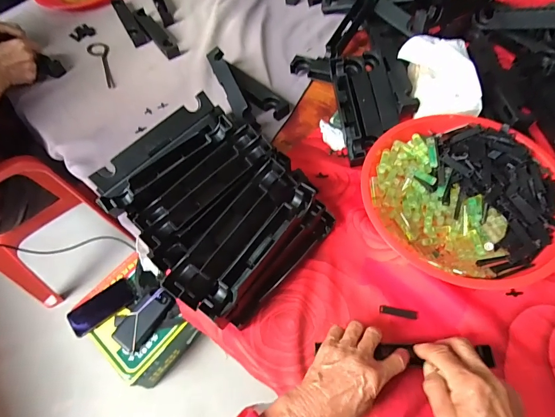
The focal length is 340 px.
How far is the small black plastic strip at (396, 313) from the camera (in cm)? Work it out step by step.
Endpoints: (379, 309), (417, 316)
Actual size ≈ 5.0 cm
Size in pixels = √((417 - 379)² + (316 - 309)²) = 39 px
Depth = focal length × actual size / size in pixels = 340 × 5.0 / 39 = 43.6 cm
